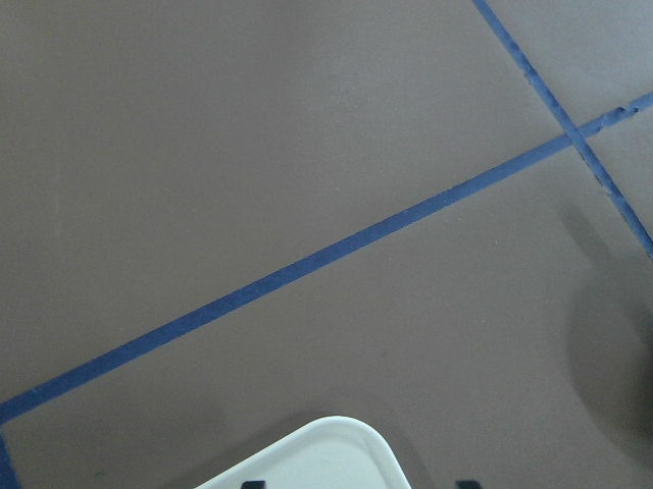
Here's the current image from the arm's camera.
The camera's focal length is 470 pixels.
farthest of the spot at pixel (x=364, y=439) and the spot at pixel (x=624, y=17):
the spot at pixel (x=624, y=17)
